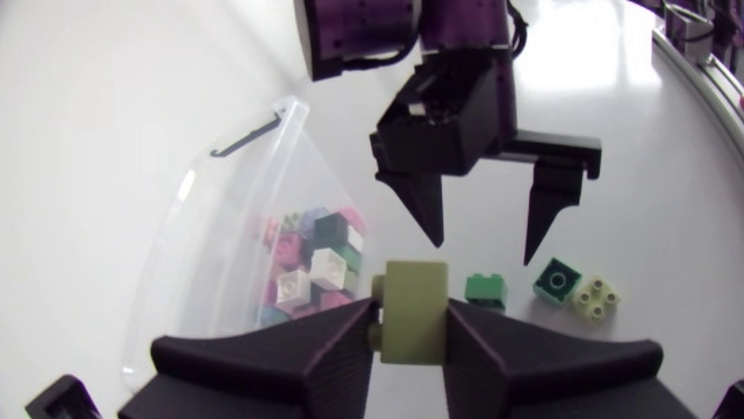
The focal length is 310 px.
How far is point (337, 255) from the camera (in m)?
0.307
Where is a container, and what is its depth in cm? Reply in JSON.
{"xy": [203, 204], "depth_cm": 31.0}
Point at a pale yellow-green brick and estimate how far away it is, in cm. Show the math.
Pixel: (416, 313)
Opposite edges: (406, 363), (411, 261)
Size in the image = sqrt((411 - 406)^2 + (363 - 261)^2) = 102 px
Real size ≈ 3.4 cm
Depth = focal length * real size / size in the image = 310 * 3.4 / 102 = 10.3 cm
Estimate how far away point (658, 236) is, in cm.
21.9
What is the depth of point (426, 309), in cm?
9.7
